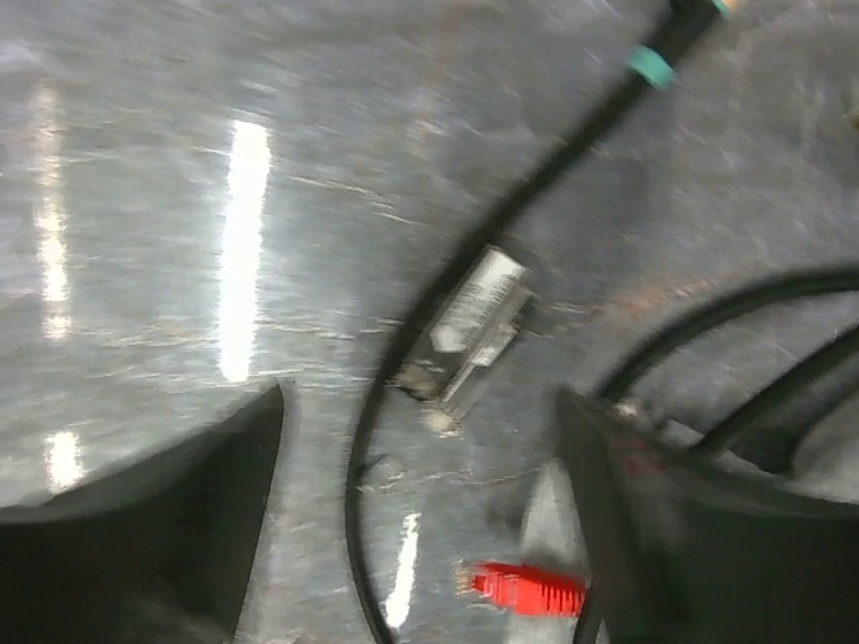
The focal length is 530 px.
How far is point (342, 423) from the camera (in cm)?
19.1
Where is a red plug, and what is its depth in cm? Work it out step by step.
Location: (530, 586)
Endpoints: (516, 613), (528, 564)
Span in the image = sqrt((528 - 516)^2 + (613 - 564)^2) = 50 px
True span: about 1.6 cm
Distance from the camera = focal length * true span / span in the image = 530 * 1.6 / 50 = 17.0 cm
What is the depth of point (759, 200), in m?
0.152
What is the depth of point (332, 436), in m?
0.193
